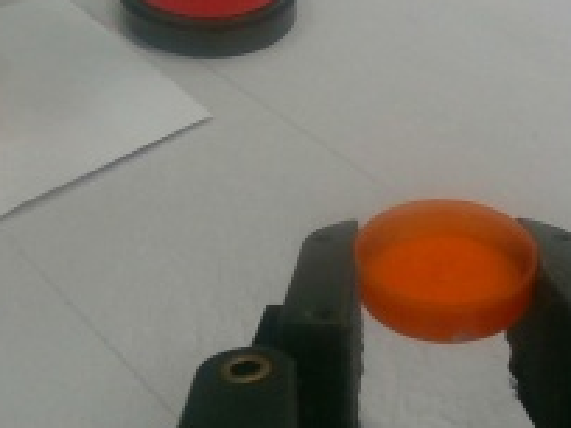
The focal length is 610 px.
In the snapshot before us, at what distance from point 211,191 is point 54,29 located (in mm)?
108

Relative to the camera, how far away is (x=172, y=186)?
0.19 m

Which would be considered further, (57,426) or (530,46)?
(530,46)

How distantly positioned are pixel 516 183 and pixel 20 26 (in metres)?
0.19

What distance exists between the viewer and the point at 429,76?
0.763ft

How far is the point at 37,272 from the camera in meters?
0.17

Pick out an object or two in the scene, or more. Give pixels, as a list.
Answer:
- orange cap [449, 269]

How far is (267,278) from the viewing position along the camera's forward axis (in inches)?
6.59

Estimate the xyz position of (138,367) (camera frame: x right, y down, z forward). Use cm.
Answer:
(-3.4, 3.7, 15.0)

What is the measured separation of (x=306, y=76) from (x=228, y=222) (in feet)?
0.25

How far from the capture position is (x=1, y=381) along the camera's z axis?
149 millimetres

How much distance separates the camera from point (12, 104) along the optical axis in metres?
0.22

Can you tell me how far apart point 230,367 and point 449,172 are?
144 millimetres

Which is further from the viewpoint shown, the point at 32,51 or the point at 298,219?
the point at 32,51

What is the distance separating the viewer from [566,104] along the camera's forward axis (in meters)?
0.22

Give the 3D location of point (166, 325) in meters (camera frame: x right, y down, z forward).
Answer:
(-0.029, 0.028, 0.158)

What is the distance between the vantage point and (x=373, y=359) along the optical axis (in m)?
0.15

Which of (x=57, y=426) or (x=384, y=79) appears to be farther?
(x=384, y=79)
